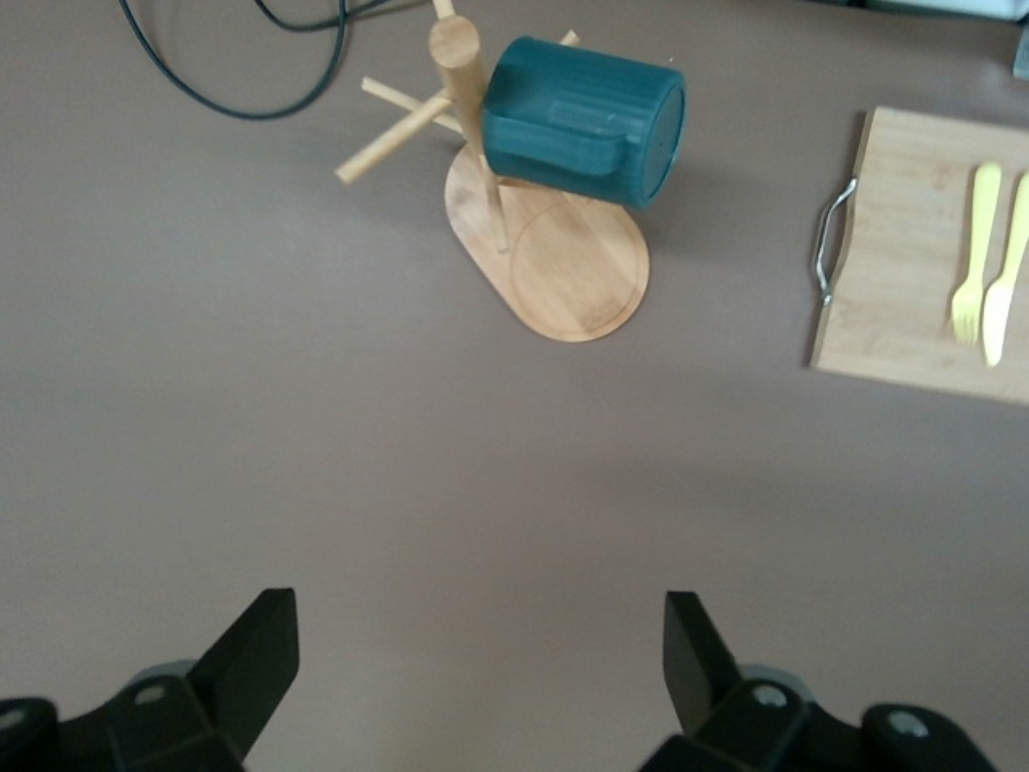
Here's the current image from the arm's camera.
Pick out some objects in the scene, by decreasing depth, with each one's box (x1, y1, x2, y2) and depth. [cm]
1. wooden mug tree: [336, 0, 650, 343], 58.3 cm
2. wooden cutting board: [810, 108, 1029, 404], 57.0 cm
3. yellow fork: [952, 162, 1002, 344], 56.9 cm
4. teal mug: [482, 37, 687, 207], 32.5 cm

